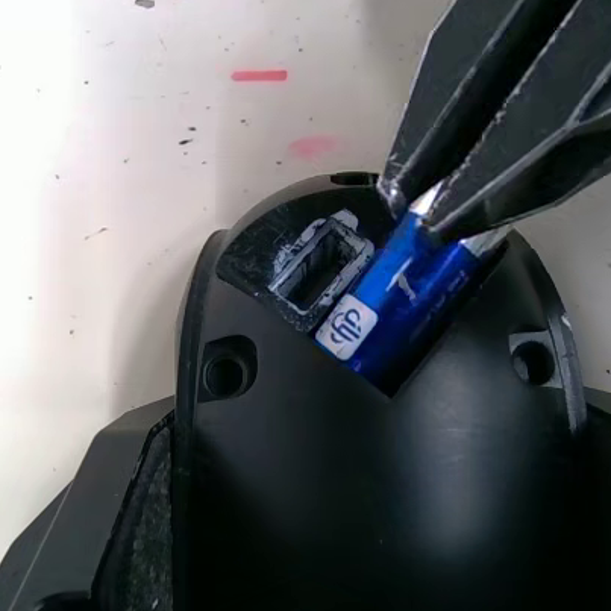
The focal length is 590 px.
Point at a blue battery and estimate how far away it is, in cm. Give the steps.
Location: (401, 299)
Endpoints: (375, 259), (448, 314)
Span in pixels = √((448 - 375)² + (314 - 259)²) = 91 px
Real span ≈ 1.2 cm
Depth = focal length · real span / span in pixels = 590 · 1.2 / 91 = 7.8 cm
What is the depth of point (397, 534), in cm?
7.6
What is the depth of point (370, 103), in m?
0.117
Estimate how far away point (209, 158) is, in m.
0.115
